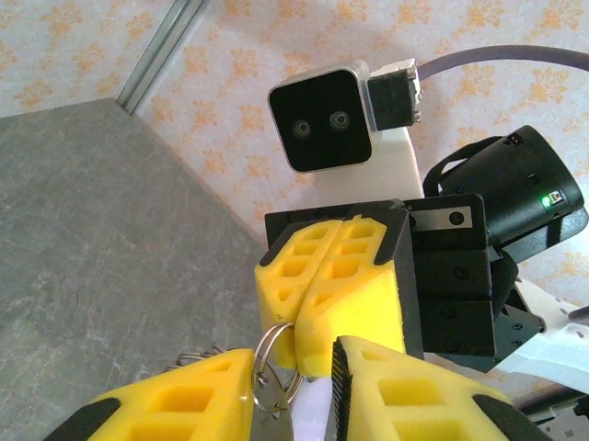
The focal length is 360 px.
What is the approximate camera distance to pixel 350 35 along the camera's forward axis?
0.563 m

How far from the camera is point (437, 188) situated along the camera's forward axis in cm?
23.7

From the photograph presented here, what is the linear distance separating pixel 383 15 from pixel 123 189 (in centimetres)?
47.8

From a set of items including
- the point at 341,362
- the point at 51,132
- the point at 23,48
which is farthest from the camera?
the point at 51,132

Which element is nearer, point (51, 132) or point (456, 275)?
point (456, 275)

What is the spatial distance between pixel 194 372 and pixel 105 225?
0.492m

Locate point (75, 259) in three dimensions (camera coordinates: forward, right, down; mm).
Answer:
(445, -266, 47)

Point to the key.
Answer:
(273,415)

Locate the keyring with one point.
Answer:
(277, 356)

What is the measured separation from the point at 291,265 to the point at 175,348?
0.401 metres

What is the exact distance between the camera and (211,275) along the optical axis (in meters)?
0.586

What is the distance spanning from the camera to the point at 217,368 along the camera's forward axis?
0.077m

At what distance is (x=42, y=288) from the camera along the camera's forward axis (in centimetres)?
40.1

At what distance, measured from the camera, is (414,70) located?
0.490 feet

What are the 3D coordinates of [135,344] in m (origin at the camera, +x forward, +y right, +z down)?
(0.436, -0.187, 0.149)

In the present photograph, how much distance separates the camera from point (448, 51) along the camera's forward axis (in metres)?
0.534

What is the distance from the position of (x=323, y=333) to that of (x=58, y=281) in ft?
1.390

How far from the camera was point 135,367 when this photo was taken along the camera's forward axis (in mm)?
419

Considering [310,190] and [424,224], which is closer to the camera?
[424,224]
